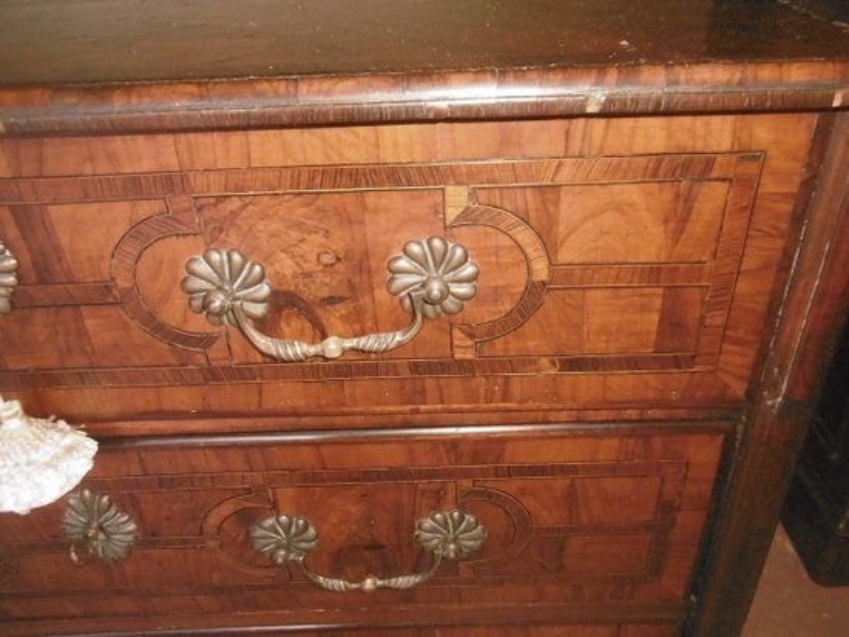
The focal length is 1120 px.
1. Range to the brass hardware at pixel (411, 279)? Answer in a sentence.
The camera is 25.4 inches from the brass hardware at pixel (411, 279).
2. The brass hardware at pixel (411, 279): how long? Tell me briefly.
6.5 inches.
